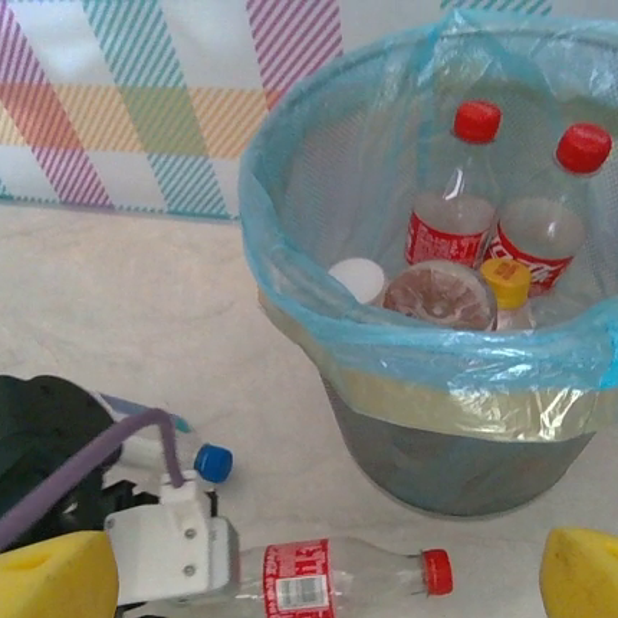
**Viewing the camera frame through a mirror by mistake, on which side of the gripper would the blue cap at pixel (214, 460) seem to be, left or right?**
right

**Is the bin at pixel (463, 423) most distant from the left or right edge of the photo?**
left

